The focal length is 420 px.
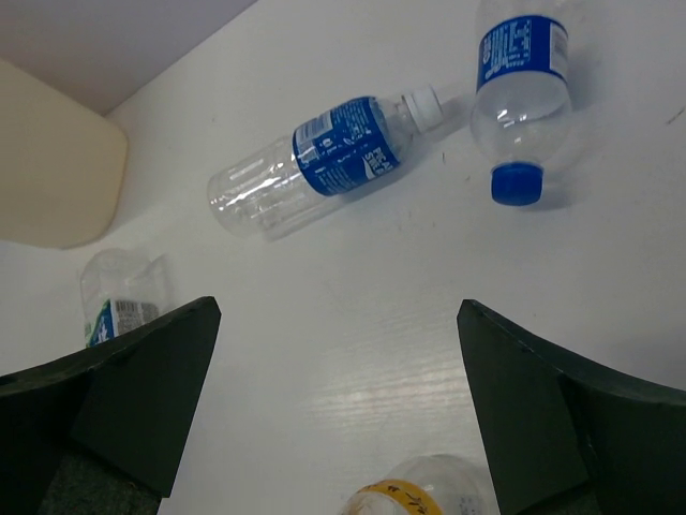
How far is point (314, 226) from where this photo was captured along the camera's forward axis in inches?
15.13

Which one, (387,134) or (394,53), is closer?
(387,134)

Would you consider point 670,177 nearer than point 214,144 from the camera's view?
Yes

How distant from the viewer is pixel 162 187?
534 millimetres

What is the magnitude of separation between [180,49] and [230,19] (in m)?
0.088

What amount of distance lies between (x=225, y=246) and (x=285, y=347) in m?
0.138

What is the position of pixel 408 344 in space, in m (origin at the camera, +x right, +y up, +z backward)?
(0.041, -0.066, -0.308)

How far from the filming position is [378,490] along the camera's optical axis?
0.689 ft

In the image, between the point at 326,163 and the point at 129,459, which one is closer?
the point at 129,459

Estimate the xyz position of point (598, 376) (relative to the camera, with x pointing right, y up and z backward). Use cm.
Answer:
(4.7, -2.3, -8.0)

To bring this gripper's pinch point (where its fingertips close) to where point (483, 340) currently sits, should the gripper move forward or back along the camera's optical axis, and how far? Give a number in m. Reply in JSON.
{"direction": "back", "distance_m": 0.029}

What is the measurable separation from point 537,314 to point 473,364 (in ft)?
0.524

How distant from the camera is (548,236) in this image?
0.278m

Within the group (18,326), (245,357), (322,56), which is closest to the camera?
(245,357)

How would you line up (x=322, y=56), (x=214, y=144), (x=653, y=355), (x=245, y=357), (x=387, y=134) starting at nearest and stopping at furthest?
(x=653, y=355) < (x=387, y=134) < (x=245, y=357) < (x=322, y=56) < (x=214, y=144)

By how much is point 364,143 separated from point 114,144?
0.434m

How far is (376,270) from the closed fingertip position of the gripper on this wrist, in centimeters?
19.2

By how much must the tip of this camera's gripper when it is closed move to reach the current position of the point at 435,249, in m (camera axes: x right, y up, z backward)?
(0.068, 0.023, -0.168)

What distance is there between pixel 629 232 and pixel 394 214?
163 millimetres

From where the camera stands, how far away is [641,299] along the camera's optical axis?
0.242 metres

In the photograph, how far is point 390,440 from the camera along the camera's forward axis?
29.6cm

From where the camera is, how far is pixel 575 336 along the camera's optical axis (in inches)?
10.02

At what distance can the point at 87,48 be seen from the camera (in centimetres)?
55.9

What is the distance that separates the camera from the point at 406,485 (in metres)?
0.220

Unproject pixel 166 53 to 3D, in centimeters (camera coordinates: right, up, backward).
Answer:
(-26.1, 28.2, -58.4)

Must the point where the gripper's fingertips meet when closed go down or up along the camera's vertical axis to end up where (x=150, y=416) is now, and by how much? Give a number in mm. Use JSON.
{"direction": "down", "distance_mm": 21}

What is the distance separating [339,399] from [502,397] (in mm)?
239
